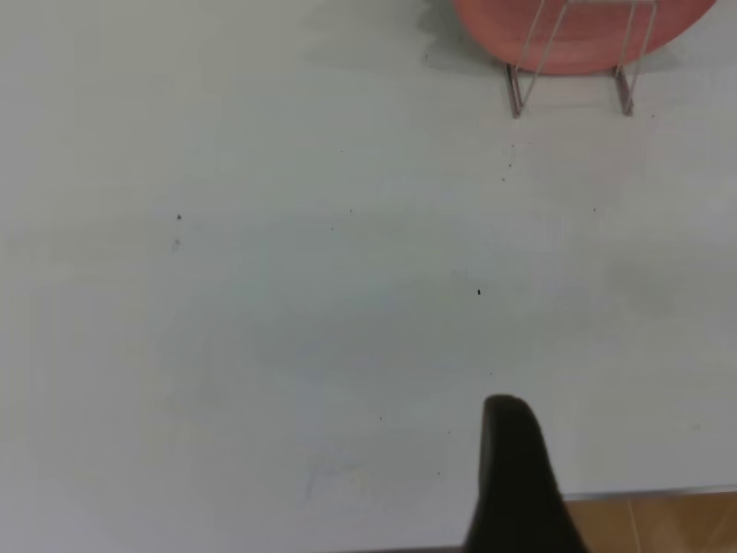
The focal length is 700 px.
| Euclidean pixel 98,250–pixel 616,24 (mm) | 388 |
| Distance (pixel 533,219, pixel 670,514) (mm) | 207 |
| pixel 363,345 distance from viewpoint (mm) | 456 |
